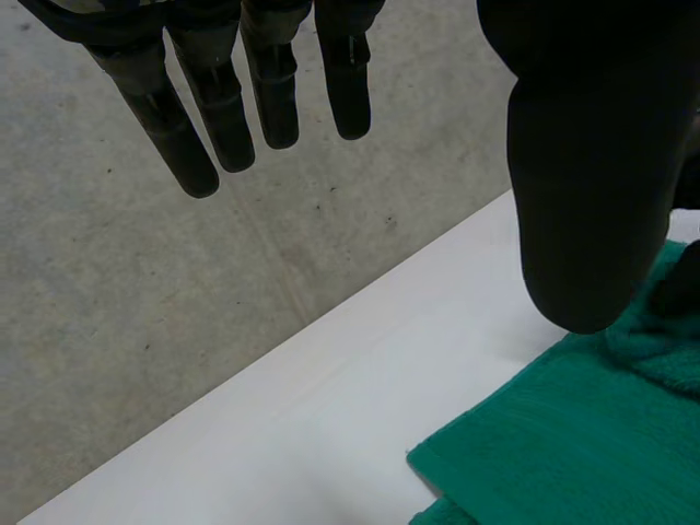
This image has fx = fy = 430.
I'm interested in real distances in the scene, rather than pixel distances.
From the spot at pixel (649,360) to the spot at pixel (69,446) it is 615 mm.
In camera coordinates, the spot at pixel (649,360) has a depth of 276 mm.
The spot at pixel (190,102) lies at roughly 572 mm from the camera.
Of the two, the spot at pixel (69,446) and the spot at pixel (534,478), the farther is the spot at pixel (69,446).
